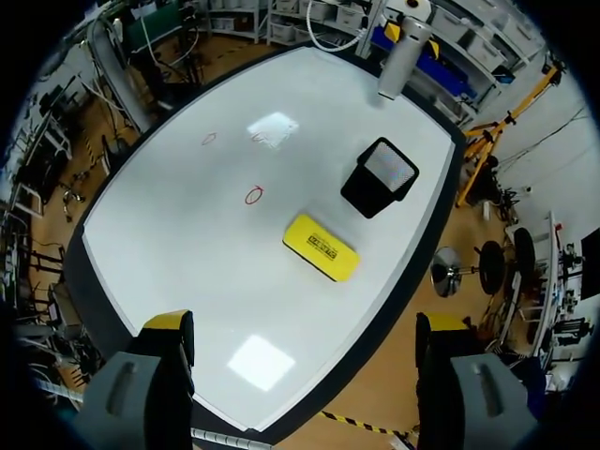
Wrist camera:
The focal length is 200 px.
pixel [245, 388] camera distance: 23.2 centimeters.
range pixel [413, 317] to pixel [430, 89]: 197.1 centimeters.
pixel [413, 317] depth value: 107.8 centimeters.
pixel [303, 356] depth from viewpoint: 25.9 centimeters.
